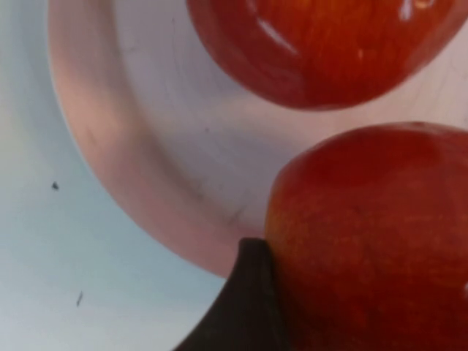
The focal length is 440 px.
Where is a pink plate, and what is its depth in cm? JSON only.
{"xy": [147, 146], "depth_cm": 18.2}
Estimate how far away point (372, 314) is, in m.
0.082
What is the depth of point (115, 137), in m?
0.176
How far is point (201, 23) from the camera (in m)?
0.117
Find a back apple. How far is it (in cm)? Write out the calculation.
Pixel: (322, 44)
Edge pixels: (210, 55), (436, 55)
Span in the image = 436 - 210 = 226 px
Real span: about 5.7 cm
Distance from the camera = focal length * real span / span in the image = 440 * 5.7 / 226 = 11.1 cm
